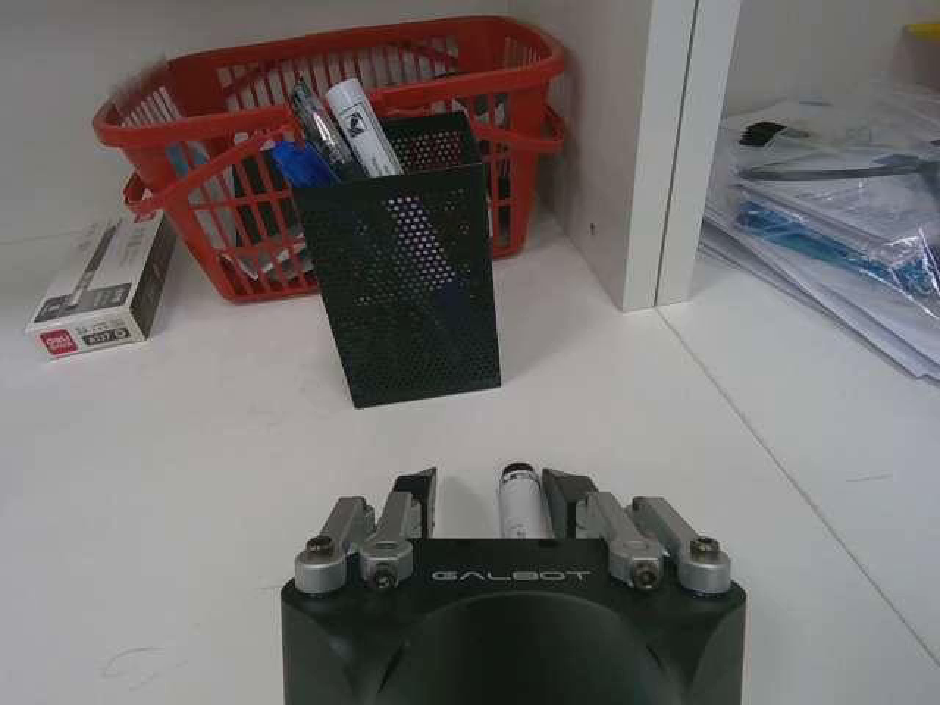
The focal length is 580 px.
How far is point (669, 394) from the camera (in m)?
0.263
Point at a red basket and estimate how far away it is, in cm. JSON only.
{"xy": [194, 128], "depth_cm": 26.9}
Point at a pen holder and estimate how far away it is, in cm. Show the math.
Location: (400, 243)
Endpoints: (317, 274), (488, 246)
Apparent span = √((488 - 317)² + (274 - 246)²) = 173 px
Physical span ≈ 6.9 cm
Depth = focal length × physical span / apparent span = 580 × 6.9 / 173 = 23.1 cm
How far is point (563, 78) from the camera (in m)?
0.337
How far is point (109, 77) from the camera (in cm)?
41.3
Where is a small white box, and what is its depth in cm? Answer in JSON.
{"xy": [99, 301], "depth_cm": 33.4}
